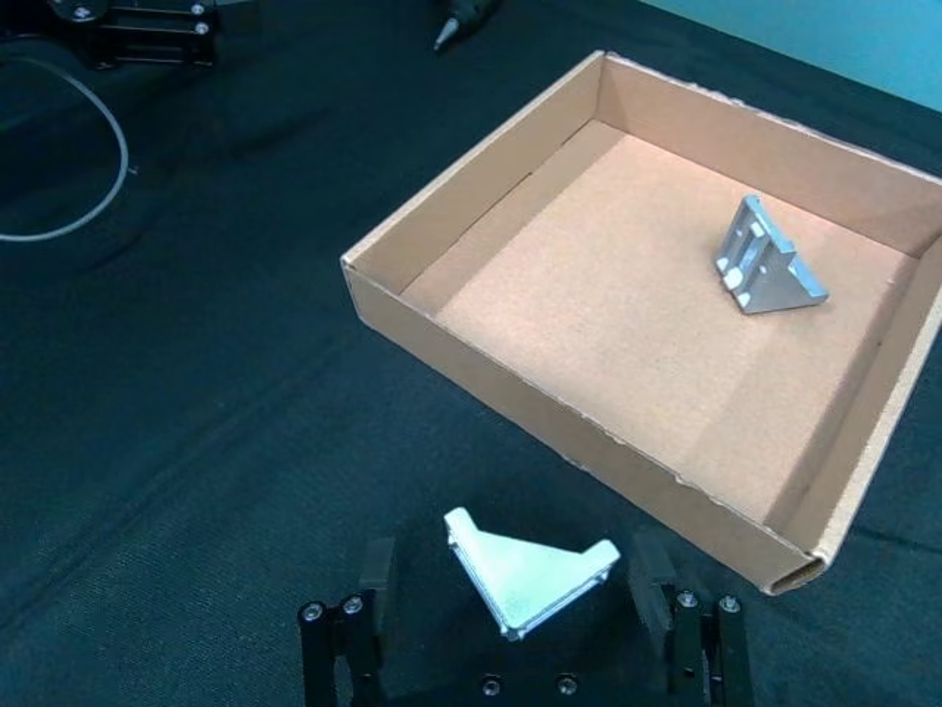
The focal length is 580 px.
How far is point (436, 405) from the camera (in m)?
0.244
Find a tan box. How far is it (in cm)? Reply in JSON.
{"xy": [548, 276], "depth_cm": 28.0}
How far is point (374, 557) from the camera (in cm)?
14.8
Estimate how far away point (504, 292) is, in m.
0.275
